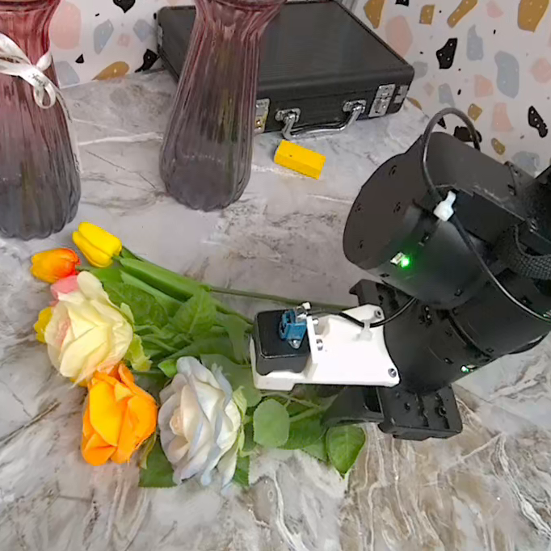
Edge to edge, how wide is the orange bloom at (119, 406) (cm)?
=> 5.1 cm.
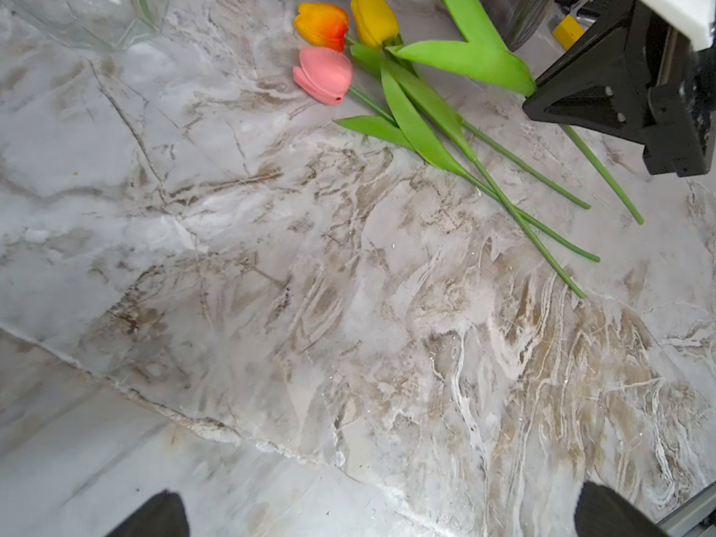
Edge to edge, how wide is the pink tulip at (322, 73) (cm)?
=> 4.0 cm.
